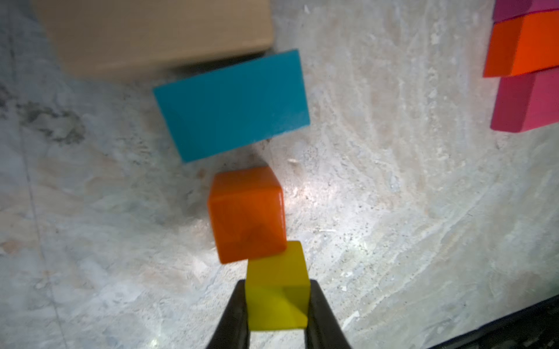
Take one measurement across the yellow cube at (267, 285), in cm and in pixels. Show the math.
Real span ≈ 2.3 cm
Edges: (245, 287), (310, 284)
Span in the image = √((310 - 245)² + (287 - 284)²) = 65 px
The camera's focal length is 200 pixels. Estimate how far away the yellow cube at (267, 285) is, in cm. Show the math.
Depth = focal length · real span / span in the image = 200 · 2.3 / 65 = 7.1 cm
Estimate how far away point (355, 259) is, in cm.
13.8
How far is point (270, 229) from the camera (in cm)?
7.9
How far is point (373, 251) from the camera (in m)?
0.139
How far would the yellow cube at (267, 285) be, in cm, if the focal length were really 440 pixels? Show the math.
Depth = focal length · real span / span in the image = 440 · 2.3 / 65 = 15.6 cm
